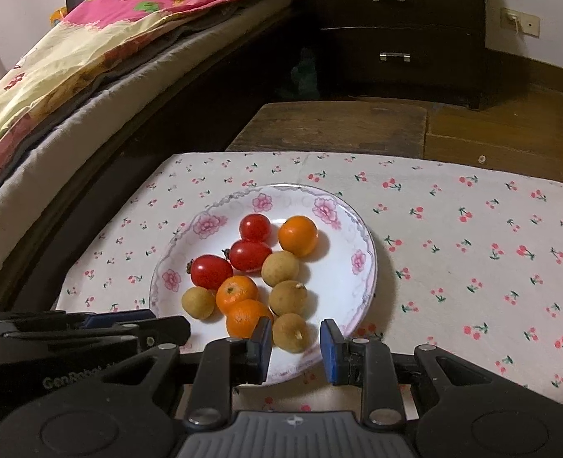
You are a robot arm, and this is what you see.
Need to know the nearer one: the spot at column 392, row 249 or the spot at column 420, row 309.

spot at column 420, row 309

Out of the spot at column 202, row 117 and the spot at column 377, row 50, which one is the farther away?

spot at column 377, row 50

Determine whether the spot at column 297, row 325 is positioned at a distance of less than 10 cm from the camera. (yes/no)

no

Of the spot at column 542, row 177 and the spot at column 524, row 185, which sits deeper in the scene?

spot at column 542, row 177

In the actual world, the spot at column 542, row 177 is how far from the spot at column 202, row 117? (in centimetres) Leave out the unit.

81.7

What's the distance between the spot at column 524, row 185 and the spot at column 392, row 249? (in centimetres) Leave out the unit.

16.8

